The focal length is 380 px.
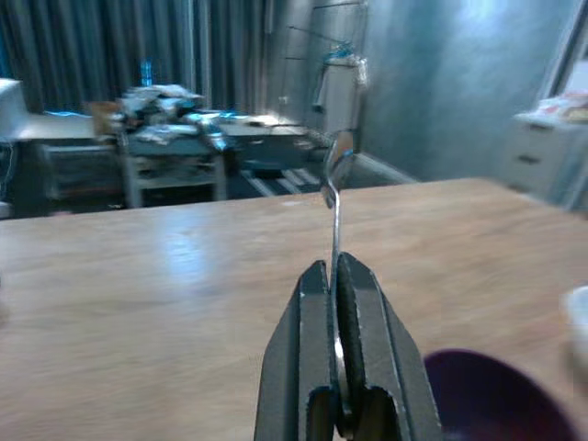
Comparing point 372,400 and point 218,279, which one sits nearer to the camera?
point 372,400

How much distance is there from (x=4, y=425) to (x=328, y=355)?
29.1 centimetres

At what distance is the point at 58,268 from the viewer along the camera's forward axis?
41.2cm

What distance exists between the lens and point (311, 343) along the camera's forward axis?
7.4 cm

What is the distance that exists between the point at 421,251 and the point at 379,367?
0.478 meters

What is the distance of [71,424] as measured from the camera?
0.253 meters

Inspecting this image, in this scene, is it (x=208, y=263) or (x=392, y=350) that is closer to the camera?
(x=392, y=350)

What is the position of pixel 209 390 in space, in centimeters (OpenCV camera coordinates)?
(-6.7, 13.3, 28.6)

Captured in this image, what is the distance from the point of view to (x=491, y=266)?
49.3 cm

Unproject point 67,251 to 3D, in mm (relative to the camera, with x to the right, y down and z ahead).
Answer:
(-277, 39, 445)

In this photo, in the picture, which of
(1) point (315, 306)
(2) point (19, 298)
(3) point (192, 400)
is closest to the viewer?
(1) point (315, 306)

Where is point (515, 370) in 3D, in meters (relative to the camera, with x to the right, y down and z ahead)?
(0.150, 0.105, 0.255)

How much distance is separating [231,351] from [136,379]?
0.078 metres

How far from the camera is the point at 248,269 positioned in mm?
444

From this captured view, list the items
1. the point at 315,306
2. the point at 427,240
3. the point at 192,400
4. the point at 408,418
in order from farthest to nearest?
the point at 427,240
the point at 192,400
the point at 315,306
the point at 408,418

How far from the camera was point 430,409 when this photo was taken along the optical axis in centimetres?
6.5

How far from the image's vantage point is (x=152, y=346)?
32.1 centimetres

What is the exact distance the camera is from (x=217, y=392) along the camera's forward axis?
0.284 metres

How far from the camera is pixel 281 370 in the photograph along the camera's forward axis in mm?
71

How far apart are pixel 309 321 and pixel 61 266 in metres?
0.432

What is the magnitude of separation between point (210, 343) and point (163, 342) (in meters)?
0.042

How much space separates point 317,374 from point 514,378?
0.251 m

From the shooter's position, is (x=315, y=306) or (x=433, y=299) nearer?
(x=315, y=306)
